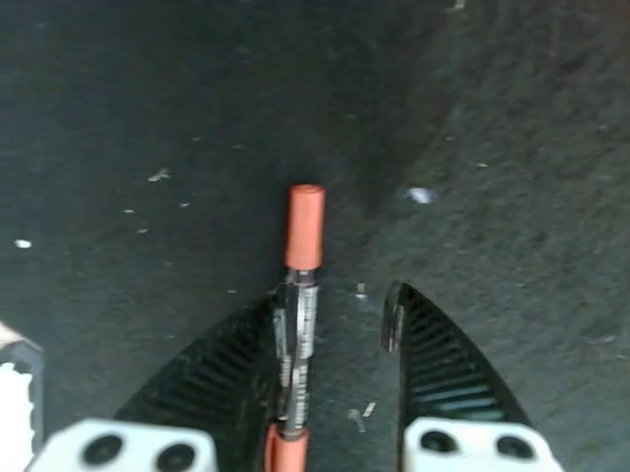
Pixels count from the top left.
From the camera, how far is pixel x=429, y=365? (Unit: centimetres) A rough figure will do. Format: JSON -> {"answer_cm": 10}
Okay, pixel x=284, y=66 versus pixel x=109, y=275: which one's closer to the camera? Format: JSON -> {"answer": "pixel x=284, y=66"}
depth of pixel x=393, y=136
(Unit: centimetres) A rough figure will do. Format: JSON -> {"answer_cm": 14}
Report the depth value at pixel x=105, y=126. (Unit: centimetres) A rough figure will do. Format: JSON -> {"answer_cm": 14}
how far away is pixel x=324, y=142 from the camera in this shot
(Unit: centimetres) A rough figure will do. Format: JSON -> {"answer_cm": 14}
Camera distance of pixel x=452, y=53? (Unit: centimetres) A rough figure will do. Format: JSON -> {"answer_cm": 13}
